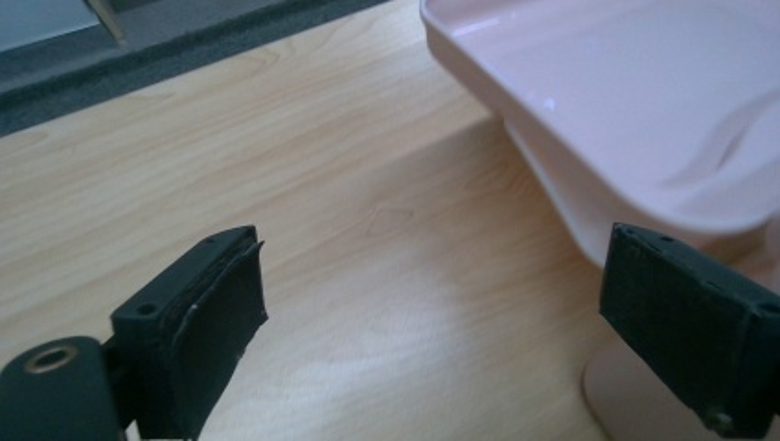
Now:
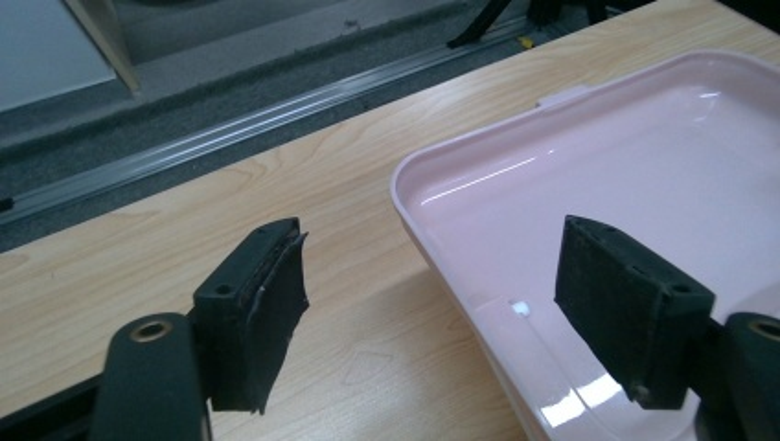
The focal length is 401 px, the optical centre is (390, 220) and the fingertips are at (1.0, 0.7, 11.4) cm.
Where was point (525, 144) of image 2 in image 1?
out of view
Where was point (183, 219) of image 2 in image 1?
[199, 100]
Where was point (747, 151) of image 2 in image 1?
out of view
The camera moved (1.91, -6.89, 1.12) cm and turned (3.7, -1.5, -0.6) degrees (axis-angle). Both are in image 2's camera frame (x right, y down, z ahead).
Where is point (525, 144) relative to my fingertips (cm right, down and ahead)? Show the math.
Match in image 1: out of view, so can't triangulate
Depth by eye ≈ 20.3 cm
Right of the camera = (x − centre x) × depth ÷ focal length = (525 − 390) × 20.3 ÷ 401 = 6.8 cm
Down from the camera = (y − centre y) × depth ÷ focal length = (144 − 220) × 20.3 ÷ 401 = -3.8 cm
From the fingertips = (right, down, depth) − fingertips = (6.8, -3.8, 20.3) − (1.0, 0.7, 11.4) = (5.8, -4.5, 8.9) cm
Between the fingers? no
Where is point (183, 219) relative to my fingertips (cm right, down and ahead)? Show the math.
Match in image 1: (199, 100)
Lens distortion: small
Without the rotation = (199, 100) rotated by (-3.7, 1.5, 0.6) degrees = (216, 127)
Disparity in y = 127 − 219 = -92 px
Pixels from centre = 127 − 220 = -93 px
Depth = (focal length × move down − pixels from centre × move ahead) ÷ disparity = (401 × (-6.89) − (-93) × 1.12) ÷ (-92) = (-2762.89 − (-104.16)) ÷ (-92) = -2658.73 ÷ (-92) = 28.9 cm
Right of the camera ≈ -15.1 cm
Down from the camera ≈ -0.1 cm
From the fingertips = (right, down, depth) − fingertips = (-15.1, -0.1, 28.9) − (1.0, 0.7, 11.4) = (-16.1, -0.8, 17.5) cm
Between the fingers? no
